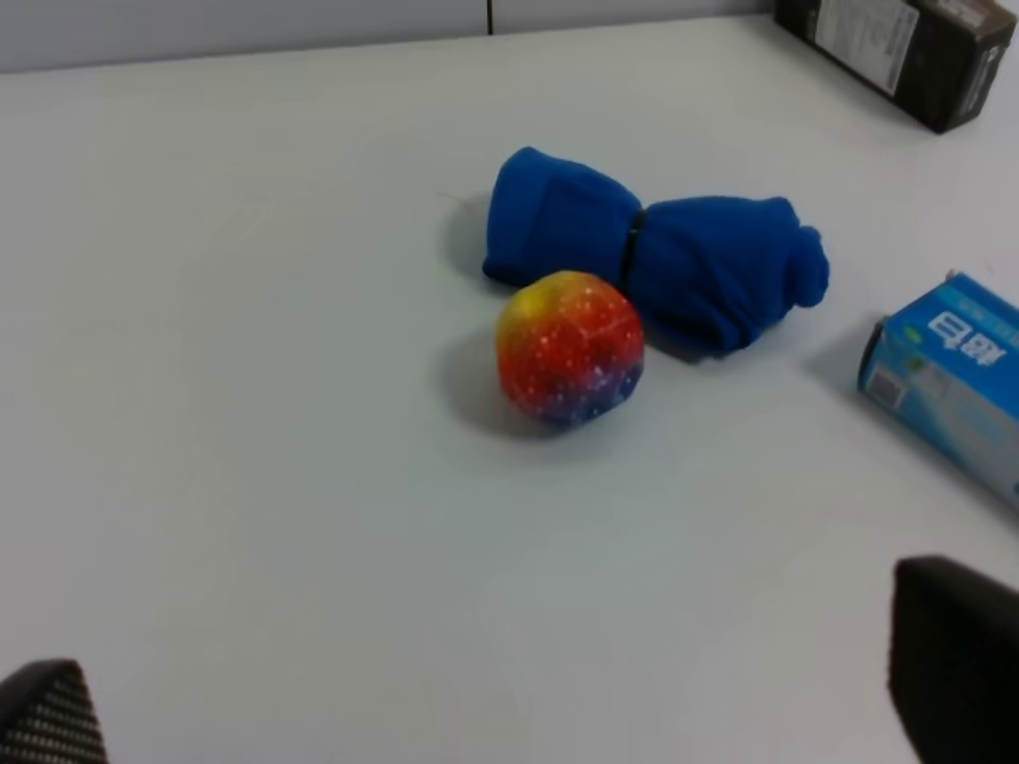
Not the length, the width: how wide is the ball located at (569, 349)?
It measures about 2.4 inches.

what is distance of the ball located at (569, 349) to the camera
Maybe 15.4 inches.

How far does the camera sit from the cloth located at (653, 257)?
Depth: 17.3 inches.

